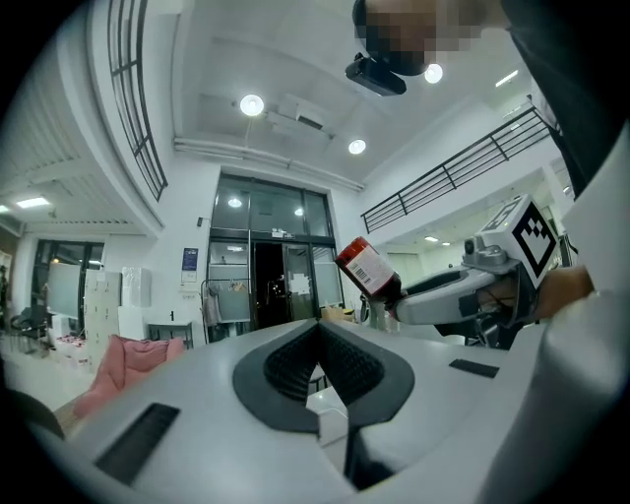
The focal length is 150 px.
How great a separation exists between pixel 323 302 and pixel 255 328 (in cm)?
205.7

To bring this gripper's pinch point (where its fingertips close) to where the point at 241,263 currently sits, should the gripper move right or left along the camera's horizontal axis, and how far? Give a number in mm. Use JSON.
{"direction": "left", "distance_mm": 1826}

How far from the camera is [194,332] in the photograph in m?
2.180

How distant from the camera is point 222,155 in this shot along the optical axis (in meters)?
3.260

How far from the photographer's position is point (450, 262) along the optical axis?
6.054 meters

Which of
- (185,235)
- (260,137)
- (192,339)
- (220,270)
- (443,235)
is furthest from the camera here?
(443,235)

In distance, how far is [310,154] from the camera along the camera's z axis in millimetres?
4815

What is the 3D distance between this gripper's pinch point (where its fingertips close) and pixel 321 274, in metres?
4.536

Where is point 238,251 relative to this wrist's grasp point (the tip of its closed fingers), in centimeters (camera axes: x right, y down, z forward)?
(-192.8, 4.6, 333.1)

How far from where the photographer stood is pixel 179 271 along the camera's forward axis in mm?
2357

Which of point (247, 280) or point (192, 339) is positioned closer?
point (192, 339)

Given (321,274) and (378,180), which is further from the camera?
(378,180)

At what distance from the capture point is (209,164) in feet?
10.632

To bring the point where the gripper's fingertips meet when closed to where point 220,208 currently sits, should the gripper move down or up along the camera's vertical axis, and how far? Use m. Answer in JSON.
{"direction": "up", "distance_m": 1.107}

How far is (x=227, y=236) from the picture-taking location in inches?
131.35

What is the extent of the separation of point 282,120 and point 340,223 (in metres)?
3.663

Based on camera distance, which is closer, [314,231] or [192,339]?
[192,339]

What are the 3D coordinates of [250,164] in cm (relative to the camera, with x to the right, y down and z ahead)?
(-197.3, -249.2, 392.4)

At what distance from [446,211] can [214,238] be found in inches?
235.71

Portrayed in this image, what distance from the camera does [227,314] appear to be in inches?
111.11

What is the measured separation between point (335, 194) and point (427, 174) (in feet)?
10.606

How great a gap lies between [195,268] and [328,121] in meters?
5.256

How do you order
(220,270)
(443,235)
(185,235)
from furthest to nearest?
(443,235)
(220,270)
(185,235)

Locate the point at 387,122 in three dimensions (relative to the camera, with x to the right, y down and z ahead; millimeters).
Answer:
(2286, -4023, 3656)

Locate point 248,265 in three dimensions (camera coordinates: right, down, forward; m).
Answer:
(-1.642, 0.433, 3.412)

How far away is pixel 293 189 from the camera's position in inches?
197.36

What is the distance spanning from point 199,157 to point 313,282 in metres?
4.874
